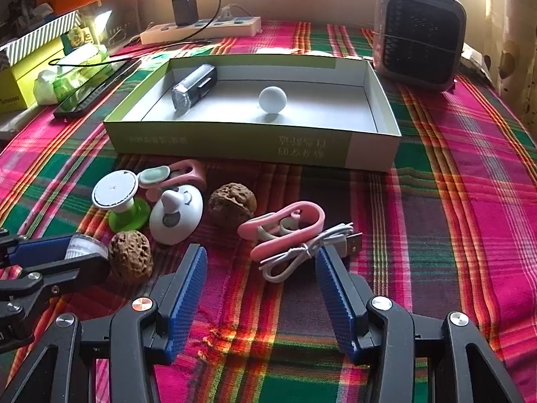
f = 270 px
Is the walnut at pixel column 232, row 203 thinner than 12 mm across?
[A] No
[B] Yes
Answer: [A]
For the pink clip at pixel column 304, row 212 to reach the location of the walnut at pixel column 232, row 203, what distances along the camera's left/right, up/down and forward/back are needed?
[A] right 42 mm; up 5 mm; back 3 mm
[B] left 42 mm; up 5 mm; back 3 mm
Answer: [B]
